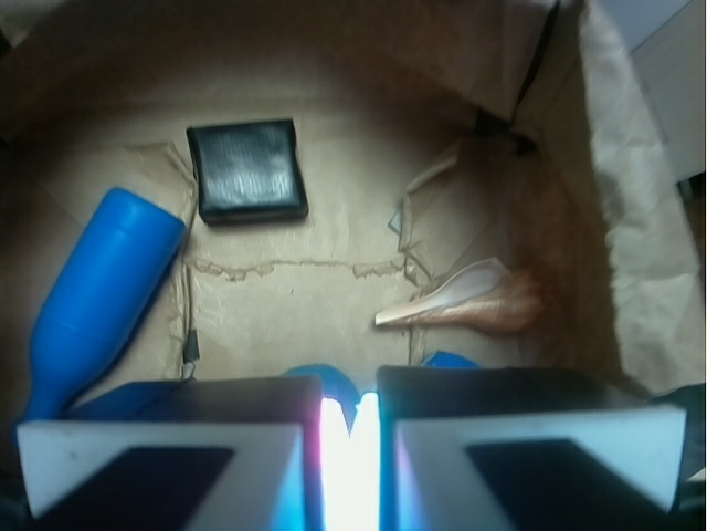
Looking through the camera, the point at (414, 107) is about 192 millimetres away.
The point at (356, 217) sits 190 millimetres from the camera.
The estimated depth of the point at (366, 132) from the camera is 194 millimetres.
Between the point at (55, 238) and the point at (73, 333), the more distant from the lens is the point at (55, 238).
